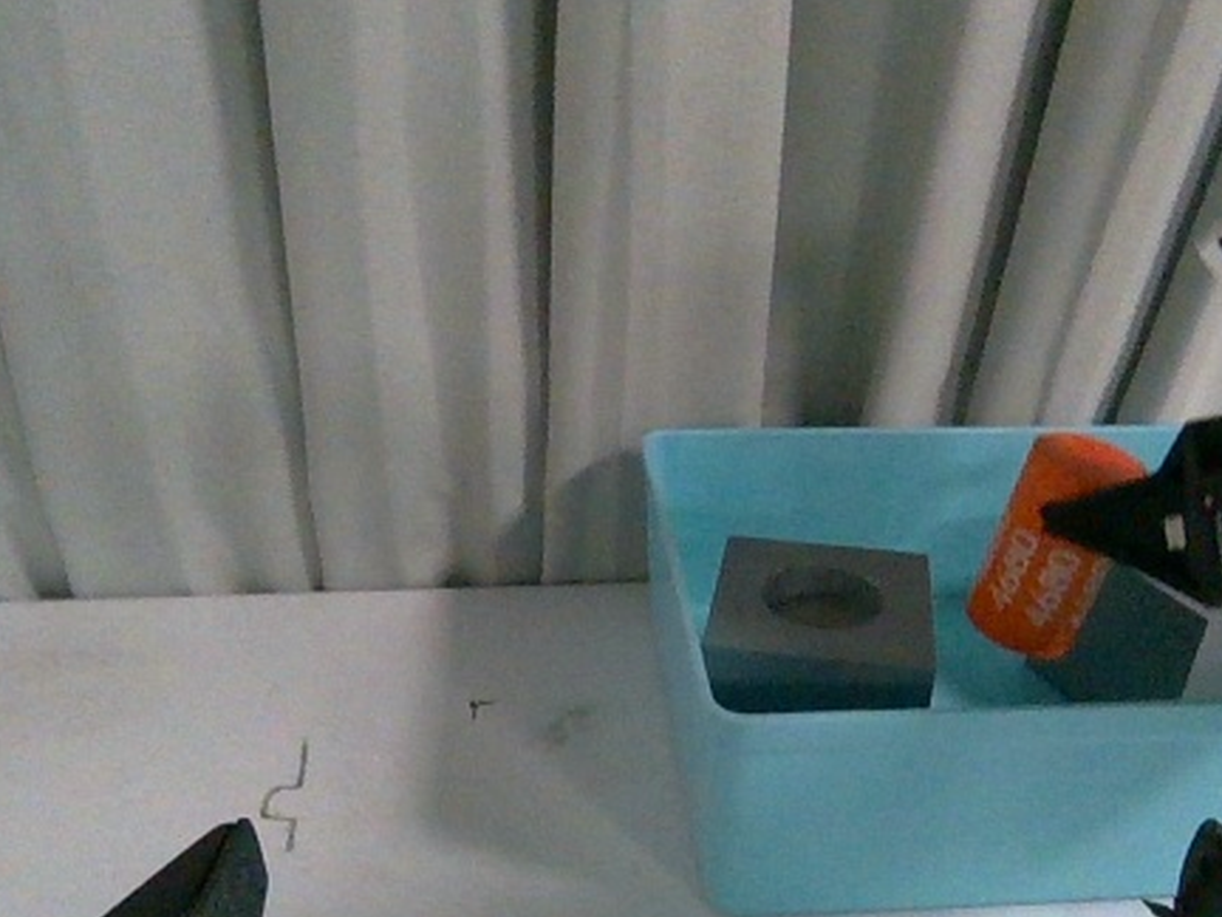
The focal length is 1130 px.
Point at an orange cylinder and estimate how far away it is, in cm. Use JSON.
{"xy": [1039, 581], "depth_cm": 46.8}
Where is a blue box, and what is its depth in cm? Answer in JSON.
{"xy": [997, 827], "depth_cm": 41.0}
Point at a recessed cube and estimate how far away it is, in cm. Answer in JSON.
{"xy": [818, 629], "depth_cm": 45.5}
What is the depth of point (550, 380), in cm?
56.7
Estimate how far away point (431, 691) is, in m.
0.559
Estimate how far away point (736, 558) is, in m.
0.496
